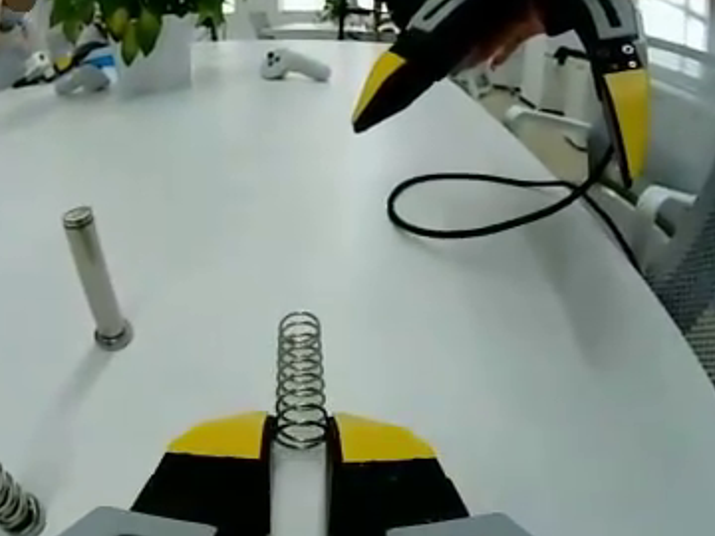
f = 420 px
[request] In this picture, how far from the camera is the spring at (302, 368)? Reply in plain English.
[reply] In this image, the depth of the spring at (302, 368) is roughly 14.9 centimetres.
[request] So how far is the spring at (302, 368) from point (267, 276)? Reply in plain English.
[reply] The direct distance between the spring at (302, 368) and point (267, 276) works out to 6.3 centimetres.
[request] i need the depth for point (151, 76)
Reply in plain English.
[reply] In this image, the depth of point (151, 76) is roughly 56.8 centimetres.
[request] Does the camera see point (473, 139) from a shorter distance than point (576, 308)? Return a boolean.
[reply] False
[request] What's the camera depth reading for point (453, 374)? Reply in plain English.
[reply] Along the camera's viewing axis, point (453, 374) is 15.4 centimetres out.
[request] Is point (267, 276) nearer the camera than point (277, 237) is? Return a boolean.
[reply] True
